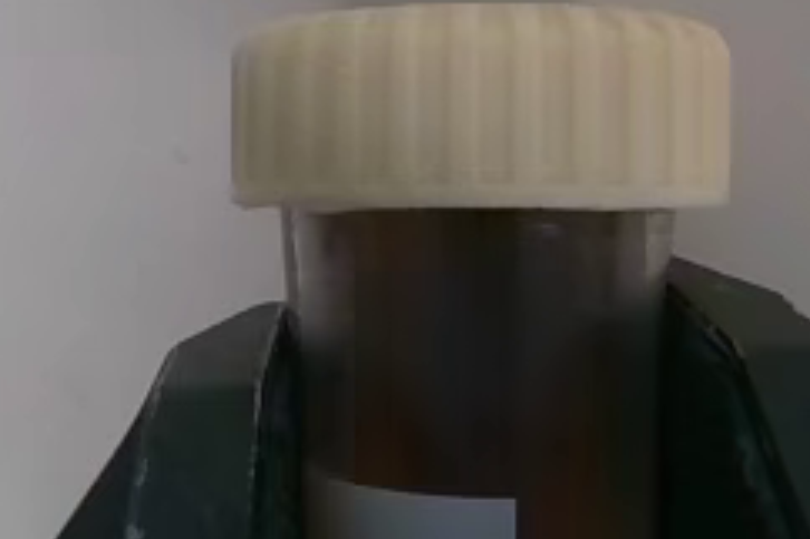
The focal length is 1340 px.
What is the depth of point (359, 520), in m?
0.086
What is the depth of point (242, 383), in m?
0.080
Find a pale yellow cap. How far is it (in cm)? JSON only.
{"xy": [580, 108], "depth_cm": 7.9}
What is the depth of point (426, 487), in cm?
8.4
